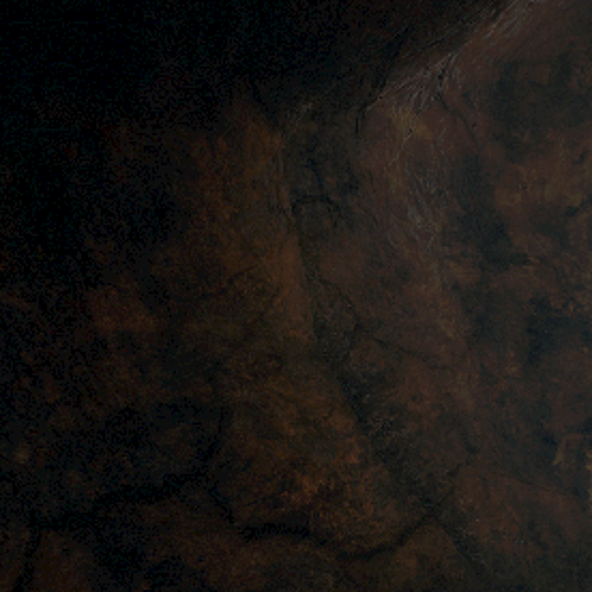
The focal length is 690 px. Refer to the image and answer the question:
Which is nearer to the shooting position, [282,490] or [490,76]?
[282,490]

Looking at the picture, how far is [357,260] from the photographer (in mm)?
6674

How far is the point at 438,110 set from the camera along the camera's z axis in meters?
7.39

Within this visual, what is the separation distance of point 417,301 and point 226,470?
304 centimetres

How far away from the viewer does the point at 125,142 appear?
488 cm

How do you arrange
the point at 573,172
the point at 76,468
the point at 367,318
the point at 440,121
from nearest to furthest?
the point at 76,468, the point at 367,318, the point at 440,121, the point at 573,172

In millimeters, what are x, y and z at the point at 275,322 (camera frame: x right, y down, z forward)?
(-155, 244, 5727)

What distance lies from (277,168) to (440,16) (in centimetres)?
167

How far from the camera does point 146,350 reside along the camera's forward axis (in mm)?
5023

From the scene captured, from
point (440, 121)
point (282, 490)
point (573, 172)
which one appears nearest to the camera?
point (282, 490)

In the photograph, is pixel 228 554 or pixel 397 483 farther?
pixel 397 483

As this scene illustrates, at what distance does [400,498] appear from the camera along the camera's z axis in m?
5.57

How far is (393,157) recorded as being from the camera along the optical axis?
22.9 feet

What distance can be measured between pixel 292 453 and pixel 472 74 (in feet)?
14.9

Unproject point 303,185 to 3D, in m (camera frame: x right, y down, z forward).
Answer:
(0.09, -0.94, 6.50)

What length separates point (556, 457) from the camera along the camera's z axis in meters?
7.28

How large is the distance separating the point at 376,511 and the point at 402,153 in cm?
359

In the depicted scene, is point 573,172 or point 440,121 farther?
point 573,172

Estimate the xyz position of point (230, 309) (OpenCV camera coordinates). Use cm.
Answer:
(-49, 14, 544)

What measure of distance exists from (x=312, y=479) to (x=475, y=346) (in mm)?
2861

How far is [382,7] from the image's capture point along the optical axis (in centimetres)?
483

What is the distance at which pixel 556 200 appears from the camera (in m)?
8.96

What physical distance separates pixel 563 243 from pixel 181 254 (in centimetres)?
569
